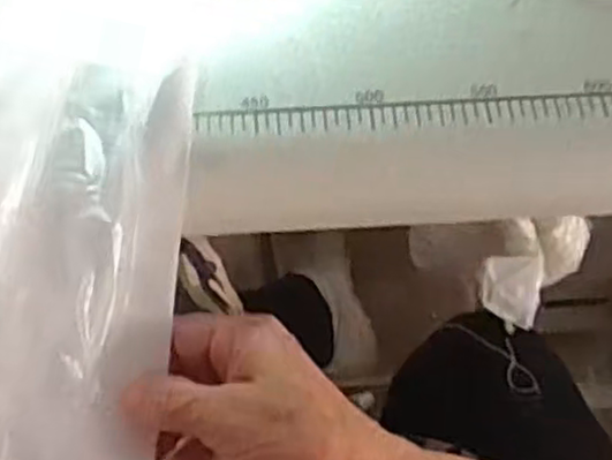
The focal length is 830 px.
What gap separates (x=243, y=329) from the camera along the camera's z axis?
13.52 inches

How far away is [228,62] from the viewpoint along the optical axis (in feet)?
1.19

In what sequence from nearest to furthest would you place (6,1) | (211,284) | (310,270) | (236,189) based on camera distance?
(6,1) < (236,189) < (211,284) < (310,270)

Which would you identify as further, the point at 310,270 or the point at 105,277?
the point at 310,270

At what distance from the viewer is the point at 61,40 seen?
1.103 feet

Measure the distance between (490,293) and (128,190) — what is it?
0.27m

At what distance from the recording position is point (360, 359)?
0.87m

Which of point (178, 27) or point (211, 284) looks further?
point (211, 284)

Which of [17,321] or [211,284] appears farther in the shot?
[211,284]

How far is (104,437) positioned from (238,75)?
0.527ft

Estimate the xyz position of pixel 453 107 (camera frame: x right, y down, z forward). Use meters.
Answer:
(0.063, -0.053, 0.357)

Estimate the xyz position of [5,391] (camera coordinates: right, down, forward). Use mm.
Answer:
(-119, 64, 327)

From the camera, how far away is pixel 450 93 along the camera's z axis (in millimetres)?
359

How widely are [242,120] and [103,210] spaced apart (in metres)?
0.07

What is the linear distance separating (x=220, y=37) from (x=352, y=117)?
70 mm

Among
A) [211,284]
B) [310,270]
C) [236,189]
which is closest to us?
[236,189]

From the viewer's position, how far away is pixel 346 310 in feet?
2.83

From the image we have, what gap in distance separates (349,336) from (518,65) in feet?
1.73

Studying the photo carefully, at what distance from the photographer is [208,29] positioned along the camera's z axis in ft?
1.20

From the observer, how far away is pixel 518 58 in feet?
1.21

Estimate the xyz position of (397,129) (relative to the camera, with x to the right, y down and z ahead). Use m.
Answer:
(0.039, -0.043, 0.355)

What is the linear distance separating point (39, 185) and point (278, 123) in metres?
0.10

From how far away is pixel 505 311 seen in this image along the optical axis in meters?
0.53
